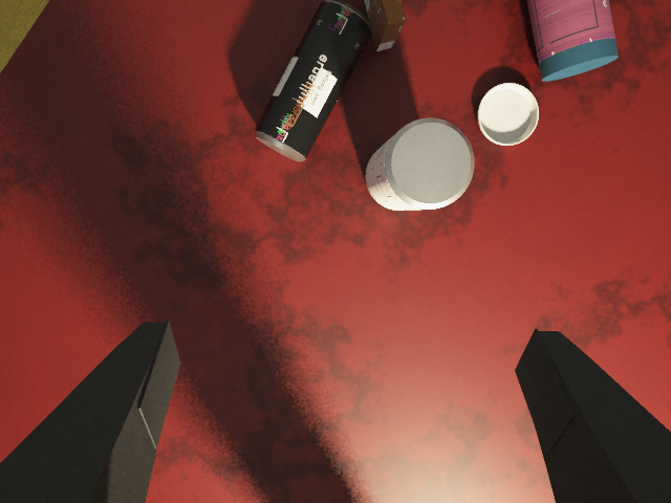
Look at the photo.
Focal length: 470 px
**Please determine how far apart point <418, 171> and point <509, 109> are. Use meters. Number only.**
0.180

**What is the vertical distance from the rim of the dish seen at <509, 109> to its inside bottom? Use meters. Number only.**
0.008

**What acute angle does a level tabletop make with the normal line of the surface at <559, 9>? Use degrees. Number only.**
46

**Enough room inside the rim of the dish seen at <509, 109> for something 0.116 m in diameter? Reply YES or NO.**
NO

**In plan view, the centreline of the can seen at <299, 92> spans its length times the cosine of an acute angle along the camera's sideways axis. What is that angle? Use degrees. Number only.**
62

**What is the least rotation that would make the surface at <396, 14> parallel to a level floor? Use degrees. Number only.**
0

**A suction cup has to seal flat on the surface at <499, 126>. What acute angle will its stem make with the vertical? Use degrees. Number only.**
0

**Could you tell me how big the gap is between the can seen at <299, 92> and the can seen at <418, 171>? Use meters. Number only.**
0.053

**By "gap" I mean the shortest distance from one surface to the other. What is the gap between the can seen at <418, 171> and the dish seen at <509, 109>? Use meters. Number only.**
0.056

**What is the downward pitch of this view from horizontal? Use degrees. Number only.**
84

